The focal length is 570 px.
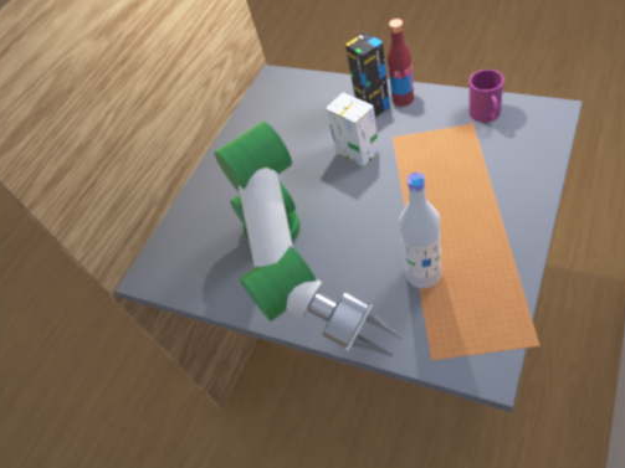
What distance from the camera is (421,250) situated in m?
1.072

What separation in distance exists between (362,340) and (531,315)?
1.154ft

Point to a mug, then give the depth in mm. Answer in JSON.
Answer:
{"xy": [485, 101], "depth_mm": 1379}

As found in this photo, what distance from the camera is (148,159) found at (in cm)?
137.1

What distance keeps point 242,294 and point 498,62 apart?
204.1 centimetres

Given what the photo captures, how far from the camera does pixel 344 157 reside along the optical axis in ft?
4.781

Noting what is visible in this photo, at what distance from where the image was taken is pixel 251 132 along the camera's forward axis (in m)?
1.066

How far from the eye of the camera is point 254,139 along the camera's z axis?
105.2 centimetres

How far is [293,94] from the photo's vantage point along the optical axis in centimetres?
164.9

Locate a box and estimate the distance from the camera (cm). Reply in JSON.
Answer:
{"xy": [368, 72], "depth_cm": 140.9}

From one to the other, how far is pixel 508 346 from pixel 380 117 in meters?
0.726

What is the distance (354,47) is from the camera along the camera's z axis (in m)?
1.387

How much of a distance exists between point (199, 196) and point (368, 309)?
645 mm

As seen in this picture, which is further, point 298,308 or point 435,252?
point 435,252

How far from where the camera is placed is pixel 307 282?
3.363 feet

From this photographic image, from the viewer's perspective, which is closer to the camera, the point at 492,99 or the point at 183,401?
the point at 492,99

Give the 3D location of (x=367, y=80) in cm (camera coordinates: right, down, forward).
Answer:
(13.7, -38.3, 142.2)

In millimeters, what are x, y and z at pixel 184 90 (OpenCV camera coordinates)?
(-316, -356, 1442)

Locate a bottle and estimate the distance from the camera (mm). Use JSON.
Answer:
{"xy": [420, 236], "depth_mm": 1038}

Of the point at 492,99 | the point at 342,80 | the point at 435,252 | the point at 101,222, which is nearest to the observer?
the point at 435,252
